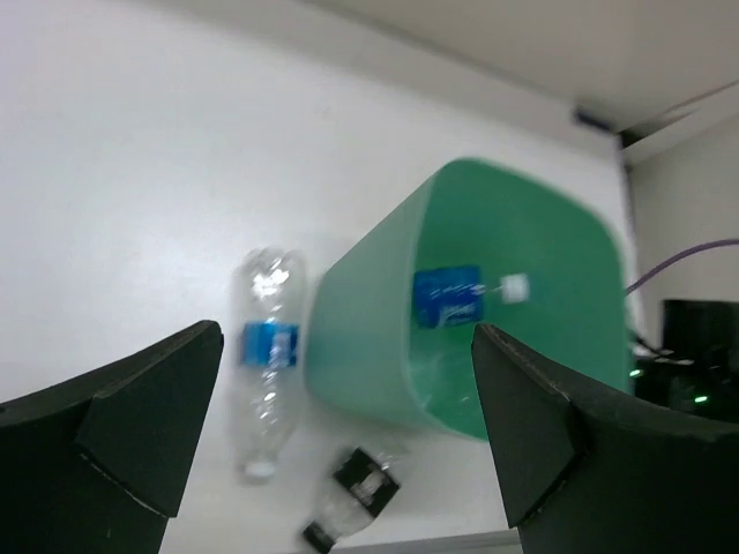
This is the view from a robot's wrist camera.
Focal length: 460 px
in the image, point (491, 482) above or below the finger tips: Below
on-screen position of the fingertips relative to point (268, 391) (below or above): Above
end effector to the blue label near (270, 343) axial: 0.157 m
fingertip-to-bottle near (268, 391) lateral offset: Left 0.096 m
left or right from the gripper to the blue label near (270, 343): Left
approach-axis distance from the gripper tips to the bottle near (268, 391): 0.137 m
